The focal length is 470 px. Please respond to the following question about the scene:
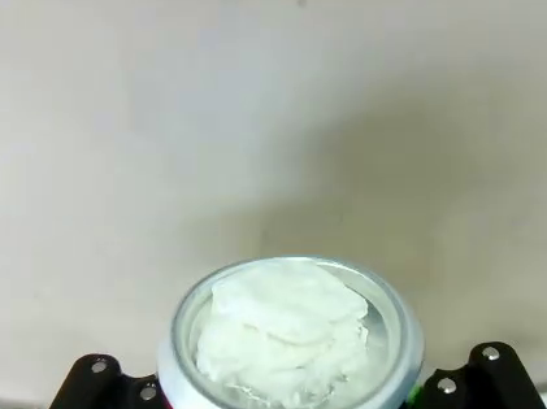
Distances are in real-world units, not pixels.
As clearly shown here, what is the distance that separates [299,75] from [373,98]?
0.029 meters

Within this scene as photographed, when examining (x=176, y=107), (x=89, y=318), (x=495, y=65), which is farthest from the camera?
(x=89, y=318)

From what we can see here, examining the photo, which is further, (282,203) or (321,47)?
(282,203)

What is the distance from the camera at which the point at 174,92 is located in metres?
0.182

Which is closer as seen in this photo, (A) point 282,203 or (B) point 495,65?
(B) point 495,65

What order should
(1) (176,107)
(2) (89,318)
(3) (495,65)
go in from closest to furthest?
(3) (495,65), (1) (176,107), (2) (89,318)

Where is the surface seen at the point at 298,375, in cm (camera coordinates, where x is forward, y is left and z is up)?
(9.3, -0.5, -3.5)

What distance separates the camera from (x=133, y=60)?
18.0 centimetres

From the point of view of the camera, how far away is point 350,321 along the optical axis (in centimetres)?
10.2

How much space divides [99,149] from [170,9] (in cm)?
6.8

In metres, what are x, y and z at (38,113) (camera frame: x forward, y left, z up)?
(0.195, 0.107, 0.041)

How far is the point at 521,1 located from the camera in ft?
0.487

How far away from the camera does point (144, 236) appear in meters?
0.208

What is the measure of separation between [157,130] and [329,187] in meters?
0.074

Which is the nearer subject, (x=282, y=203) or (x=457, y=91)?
(x=457, y=91)

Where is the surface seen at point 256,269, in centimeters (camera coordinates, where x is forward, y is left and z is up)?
(11.3, 0.4, -1.6)

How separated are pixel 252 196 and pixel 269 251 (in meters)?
0.025

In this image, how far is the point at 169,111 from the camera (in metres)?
0.185

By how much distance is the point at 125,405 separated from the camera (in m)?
0.105

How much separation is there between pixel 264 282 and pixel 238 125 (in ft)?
0.294

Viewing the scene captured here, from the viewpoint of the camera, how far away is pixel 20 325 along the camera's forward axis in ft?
0.801

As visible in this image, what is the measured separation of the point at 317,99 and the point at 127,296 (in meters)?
0.131

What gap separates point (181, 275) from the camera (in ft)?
0.696
